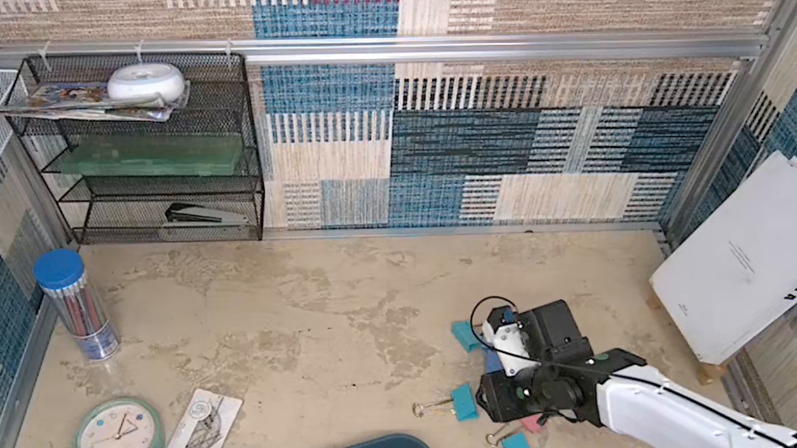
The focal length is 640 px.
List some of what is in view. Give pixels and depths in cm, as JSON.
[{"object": "clear tube of coloured pencils", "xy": [60, 273], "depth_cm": 92.9}, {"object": "green round clock", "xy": [119, 440], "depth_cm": 93.6}, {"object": "black mesh shelf rack", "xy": [161, 148], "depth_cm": 108.6}, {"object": "magazine on shelf top", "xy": [153, 97], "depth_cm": 80.7}, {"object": "green tray on shelf", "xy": [154, 156], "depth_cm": 98.5}, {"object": "black stapler on shelf", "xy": [177, 211], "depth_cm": 111.7}]
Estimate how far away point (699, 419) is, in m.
0.546
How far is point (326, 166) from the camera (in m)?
1.157
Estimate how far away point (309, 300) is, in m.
1.134
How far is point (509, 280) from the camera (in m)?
1.161
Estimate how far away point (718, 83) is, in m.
1.035
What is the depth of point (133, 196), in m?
1.175
